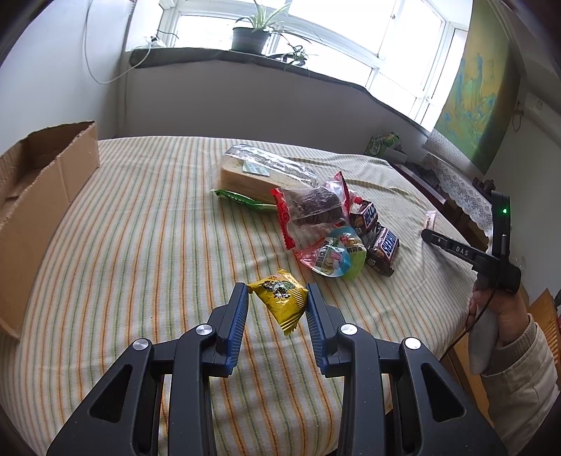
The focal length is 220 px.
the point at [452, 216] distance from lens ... 41.7 inches
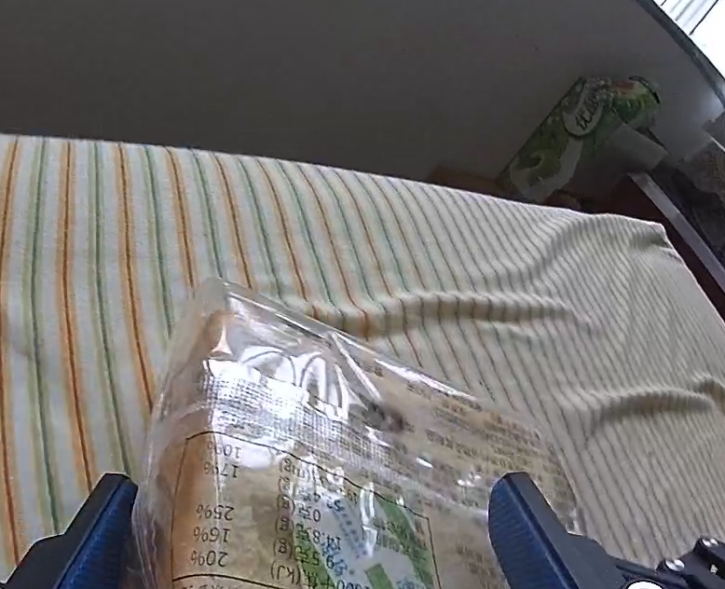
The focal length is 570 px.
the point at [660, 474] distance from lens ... 9.1 inches
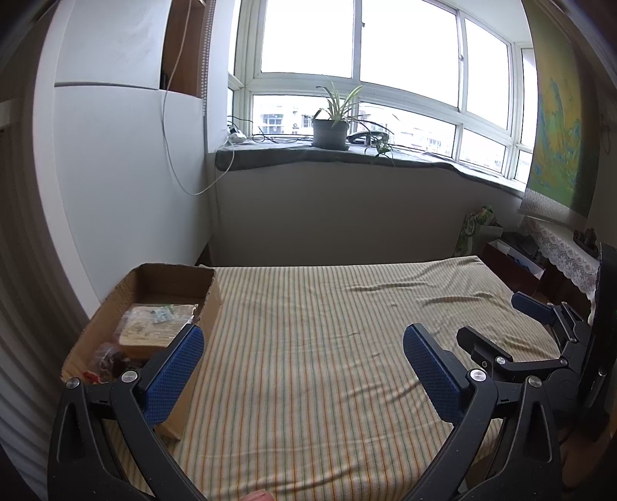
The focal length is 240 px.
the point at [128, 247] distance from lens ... 13.5 inches
